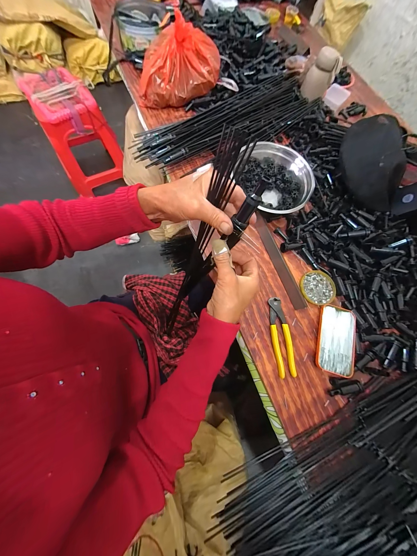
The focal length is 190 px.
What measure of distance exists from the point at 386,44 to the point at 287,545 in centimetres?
243.9

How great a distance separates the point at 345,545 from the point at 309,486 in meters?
0.080

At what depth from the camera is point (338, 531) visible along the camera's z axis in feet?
1.053

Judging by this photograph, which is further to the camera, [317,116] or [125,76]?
[125,76]

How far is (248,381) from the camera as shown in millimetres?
1041

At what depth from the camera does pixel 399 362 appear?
1.388ft

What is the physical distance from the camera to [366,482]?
0.347 meters

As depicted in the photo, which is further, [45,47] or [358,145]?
[45,47]

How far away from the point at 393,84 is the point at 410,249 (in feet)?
5.370

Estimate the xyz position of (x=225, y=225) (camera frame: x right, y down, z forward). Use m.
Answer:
(0.023, -0.071, 0.253)

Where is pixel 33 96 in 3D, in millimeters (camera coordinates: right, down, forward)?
(-854, -889, 926)

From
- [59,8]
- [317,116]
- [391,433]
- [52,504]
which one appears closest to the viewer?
[52,504]

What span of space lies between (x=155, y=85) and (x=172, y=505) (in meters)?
1.143

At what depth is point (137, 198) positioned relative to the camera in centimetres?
26.7

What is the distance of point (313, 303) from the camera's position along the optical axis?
17.83 inches

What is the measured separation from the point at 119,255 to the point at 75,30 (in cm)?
187.1

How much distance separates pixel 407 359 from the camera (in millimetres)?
416

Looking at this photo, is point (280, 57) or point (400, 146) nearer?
point (400, 146)

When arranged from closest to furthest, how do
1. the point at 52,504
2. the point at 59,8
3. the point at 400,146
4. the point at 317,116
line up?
the point at 52,504 → the point at 400,146 → the point at 317,116 → the point at 59,8

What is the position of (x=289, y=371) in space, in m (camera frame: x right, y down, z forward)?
(0.172, 0.198, 0.400)

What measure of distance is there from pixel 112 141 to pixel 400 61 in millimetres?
1928

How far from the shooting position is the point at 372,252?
0.483 metres

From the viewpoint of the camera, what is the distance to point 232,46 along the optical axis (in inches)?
28.37
